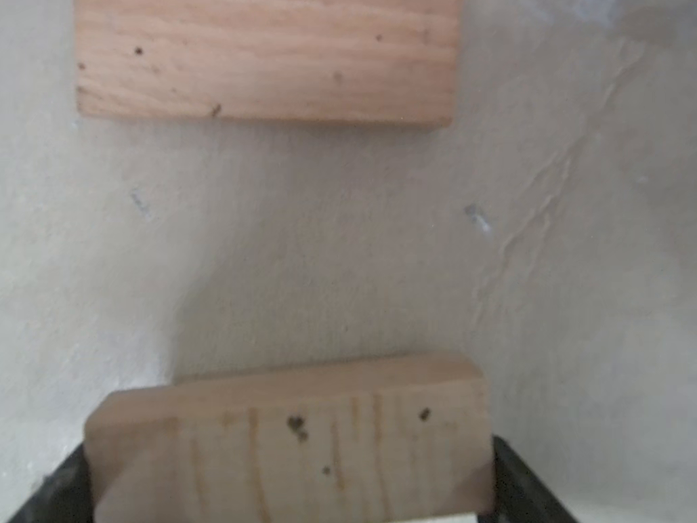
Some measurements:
Can you estimate how far the spot at pixel (110, 413) is from the spot at pixel (467, 156) (meters)? Tell me briefly. roughly 0.088 meters
Let me check the distance from the spot at pixel (61, 189) to the spot at pixel (647, 369). Give it in meters. Tell me briefly. Around 0.140 meters.
How far is the spot at pixel (534, 71) from where the picture was taken (meters)? Tell me briefly. 0.099 meters from the camera.
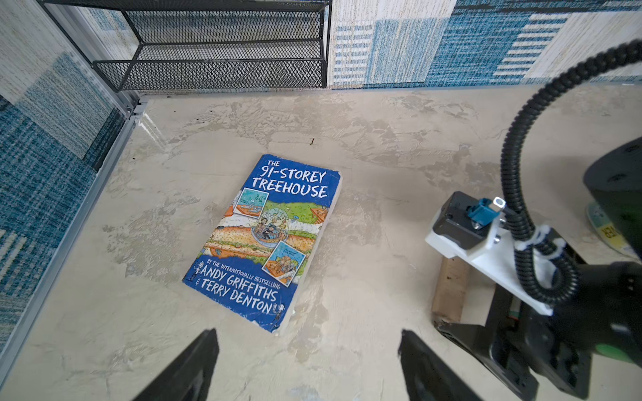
Can you estimate how far the spot at pixel (79, 232) is from the spot at pixel (106, 262) (meters)? Tell me briefly. roughly 0.073 meters
Let me check the distance from the spot at pixel (201, 109) to the spot at pixel (527, 383). Give it in meters. Tell me briefly. Around 0.550 meters.
How far is the spot at pixel (201, 109) from where the picture was taken (meters)? Tell me briefly. 0.442 meters from the camera.
